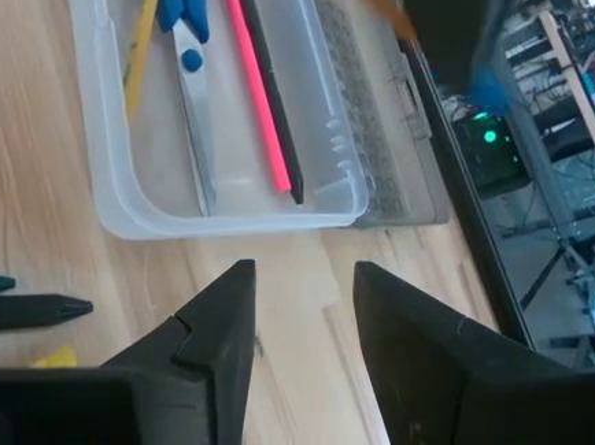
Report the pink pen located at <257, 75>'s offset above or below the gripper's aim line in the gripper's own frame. up: 3.5 cm
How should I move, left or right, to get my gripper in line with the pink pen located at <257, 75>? left
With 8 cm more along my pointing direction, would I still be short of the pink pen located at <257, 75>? yep
